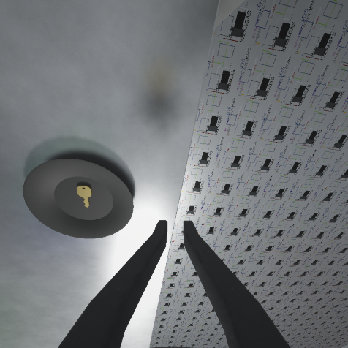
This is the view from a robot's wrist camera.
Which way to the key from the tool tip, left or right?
Left.
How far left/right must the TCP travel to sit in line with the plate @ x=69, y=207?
Left 18 centimetres.
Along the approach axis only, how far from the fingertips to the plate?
About 13 centimetres.
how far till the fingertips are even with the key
About 12 centimetres.
